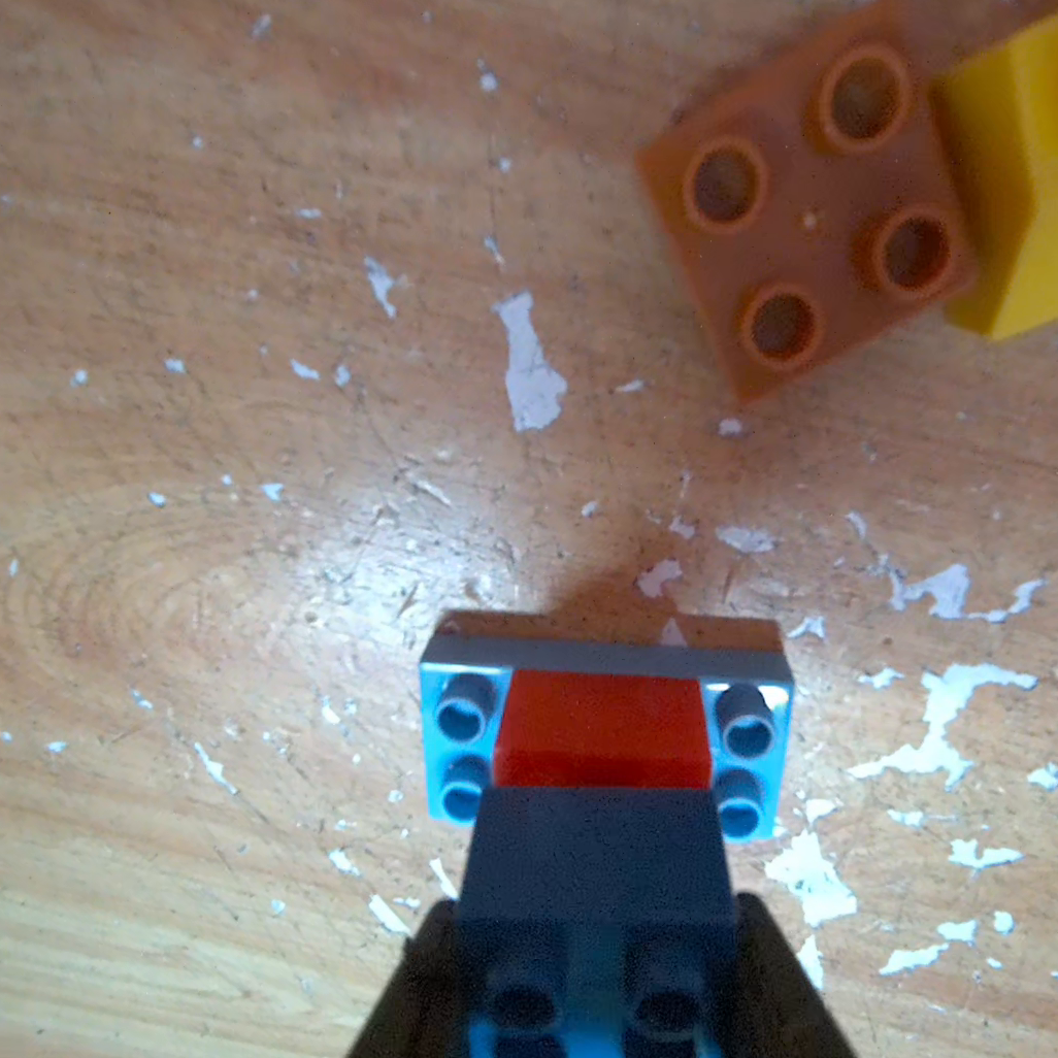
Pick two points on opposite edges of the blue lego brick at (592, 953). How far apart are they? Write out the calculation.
Physical size ≈ 3.1 cm
Opposite edges: (457, 952), (734, 956)
Size in pixels = √((734 − 457)² + (956 − 952)²) = 277 px
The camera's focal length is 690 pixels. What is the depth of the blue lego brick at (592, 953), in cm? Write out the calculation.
Distance = focal length × physical size / size in pixels = 690 × 3.1 / 277 = 7.7 cm
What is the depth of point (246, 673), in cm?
13.0
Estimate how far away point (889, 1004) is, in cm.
15.4
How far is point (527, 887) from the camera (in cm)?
8.0
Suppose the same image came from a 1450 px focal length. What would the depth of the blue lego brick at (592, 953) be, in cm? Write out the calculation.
Distance = focal length × physical size / size in pixels = 1450 × 3.1 / 277 = 16.2 cm
